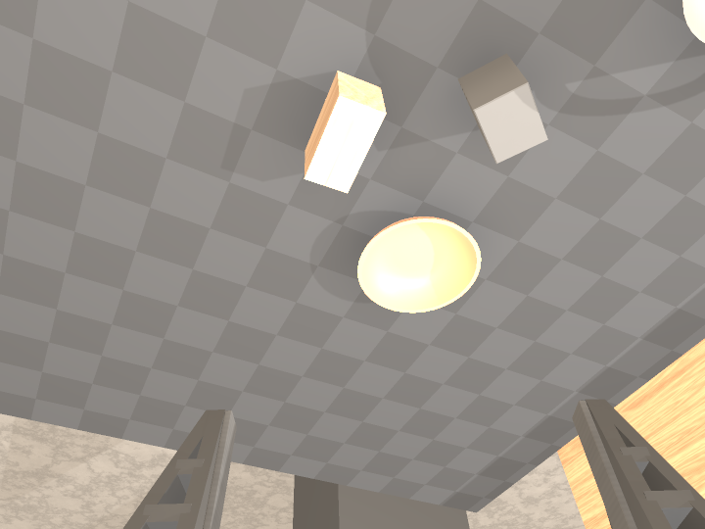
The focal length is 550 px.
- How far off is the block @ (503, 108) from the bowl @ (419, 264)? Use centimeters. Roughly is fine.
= 15
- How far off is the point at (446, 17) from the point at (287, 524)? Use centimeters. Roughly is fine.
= 219
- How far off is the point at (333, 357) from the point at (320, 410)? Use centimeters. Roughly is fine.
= 8
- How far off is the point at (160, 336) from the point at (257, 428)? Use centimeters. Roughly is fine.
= 15
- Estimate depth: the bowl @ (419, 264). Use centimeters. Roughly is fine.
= 41
